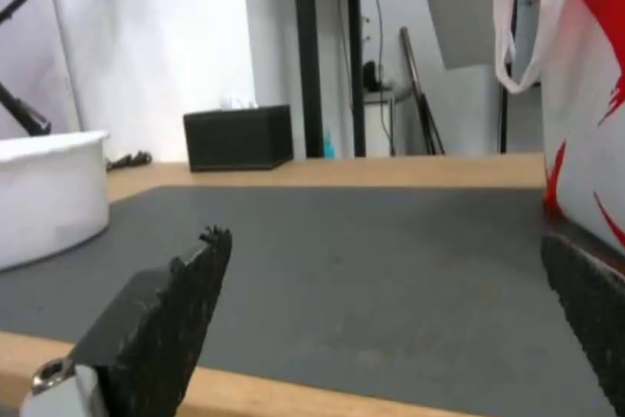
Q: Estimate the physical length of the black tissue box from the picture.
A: 23 cm
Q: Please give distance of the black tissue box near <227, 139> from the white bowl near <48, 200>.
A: 40 cm
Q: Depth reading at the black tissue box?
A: 80 cm
